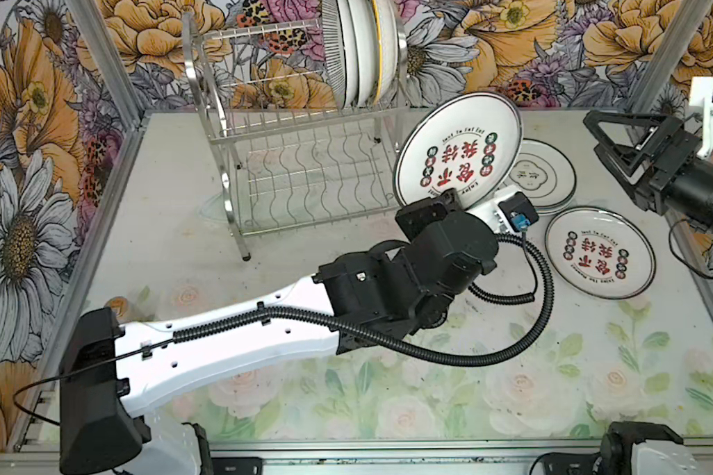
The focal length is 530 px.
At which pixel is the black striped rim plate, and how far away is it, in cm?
(337, 20), 72.3 cm
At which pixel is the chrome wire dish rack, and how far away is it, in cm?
(253, 39), 112.6 cm
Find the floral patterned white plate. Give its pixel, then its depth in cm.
(591, 246), 100.8 cm
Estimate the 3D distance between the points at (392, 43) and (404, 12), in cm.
33.9
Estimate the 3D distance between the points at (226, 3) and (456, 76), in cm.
52.6
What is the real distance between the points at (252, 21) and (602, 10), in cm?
71.8
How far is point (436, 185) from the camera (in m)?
0.71
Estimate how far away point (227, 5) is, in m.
1.06
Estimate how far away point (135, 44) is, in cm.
113.3
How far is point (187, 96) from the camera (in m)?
1.25
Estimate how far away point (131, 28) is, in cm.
109.8
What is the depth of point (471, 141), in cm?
71.1
